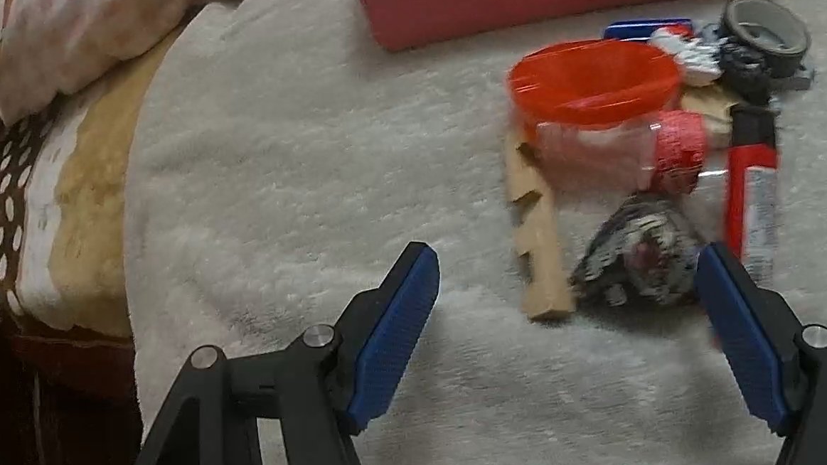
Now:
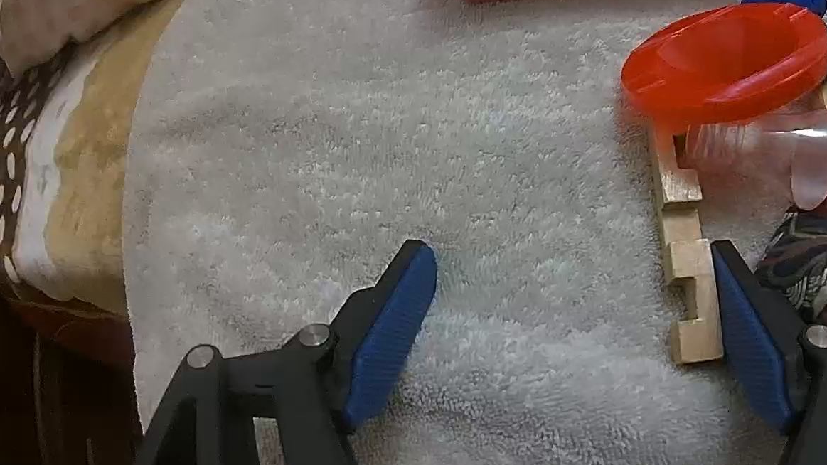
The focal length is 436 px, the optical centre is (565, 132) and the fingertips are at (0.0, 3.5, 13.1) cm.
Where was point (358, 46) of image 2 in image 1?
[302, 92]
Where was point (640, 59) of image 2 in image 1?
[510, 86]
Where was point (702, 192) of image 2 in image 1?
[549, 184]
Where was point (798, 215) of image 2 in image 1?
[637, 196]
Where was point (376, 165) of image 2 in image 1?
[315, 180]
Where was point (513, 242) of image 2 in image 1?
[412, 228]
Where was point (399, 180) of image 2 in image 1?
[332, 189]
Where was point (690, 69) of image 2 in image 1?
[547, 93]
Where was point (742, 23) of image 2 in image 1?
[592, 48]
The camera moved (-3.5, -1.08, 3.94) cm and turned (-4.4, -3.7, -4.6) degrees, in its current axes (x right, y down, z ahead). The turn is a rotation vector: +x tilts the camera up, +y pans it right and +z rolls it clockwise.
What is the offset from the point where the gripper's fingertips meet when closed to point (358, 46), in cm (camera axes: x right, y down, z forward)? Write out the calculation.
In image 1: (302, 92)
Lens distortion: too large to triangulate
Depth ≈ 16.3 cm
Right of the camera ≈ -8.6 cm
Down from the camera ≈ -3.5 cm
From the fingertips = (right, down, depth) - fingertips = (-8.6, -3.5, 16.3) - (0.0, 3.5, 13.1) = (-8.6, -7.0, 3.2) cm
If I closed now, would that point be between the fingertips? no
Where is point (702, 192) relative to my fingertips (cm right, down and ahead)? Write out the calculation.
In image 1: (549, 184)
Lens distortion: small
Corrected for the turn = (549, 184) rotated by (4.4, 3.7, 4.6) degrees = (574, 150)
Shift in x = 574 - 702 = -128 px
Pixels from centre = 574 - 565 = 9 px
Depth = (focal length · move right - pixels from centre · move ahead) / shift = (436 · (-3.5) - 9 · 3.94) / (-128) = (-1526 - 35.46) / (-128) = -1561.46 / (-128) = 12.2 cm
Right of the camera ≈ 4.0 cm
Down from the camera ≈ 1.8 cm
From the fingertips = (right, down, depth) - fingertips = (4.0, 1.8, 12.2) - (0.0, 3.5, 13.1) = (4.0, -1.7, -0.9) cm
If I closed now, would that point be between the fingertips? no
